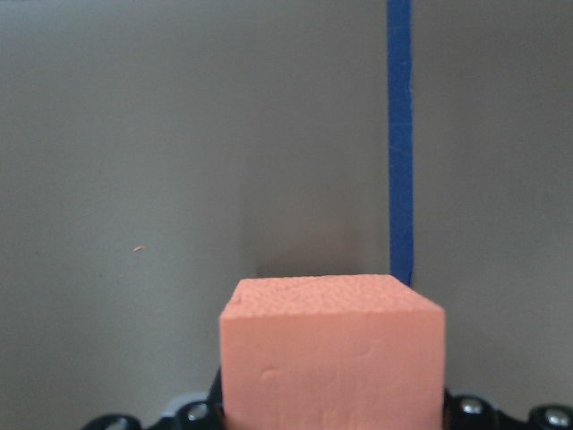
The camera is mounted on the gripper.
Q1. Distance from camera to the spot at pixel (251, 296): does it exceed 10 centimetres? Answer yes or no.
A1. yes

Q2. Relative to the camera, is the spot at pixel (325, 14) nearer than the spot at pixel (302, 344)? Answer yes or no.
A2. no

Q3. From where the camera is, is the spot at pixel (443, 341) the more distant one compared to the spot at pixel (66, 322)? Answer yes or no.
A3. no

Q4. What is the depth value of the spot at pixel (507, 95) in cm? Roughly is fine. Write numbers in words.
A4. seventeen centimetres

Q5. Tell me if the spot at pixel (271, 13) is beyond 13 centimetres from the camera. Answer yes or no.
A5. yes

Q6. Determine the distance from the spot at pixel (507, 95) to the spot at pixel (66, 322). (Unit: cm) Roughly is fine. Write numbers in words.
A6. twenty-one centimetres

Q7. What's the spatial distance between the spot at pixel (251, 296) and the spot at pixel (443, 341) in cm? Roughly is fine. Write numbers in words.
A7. six centimetres

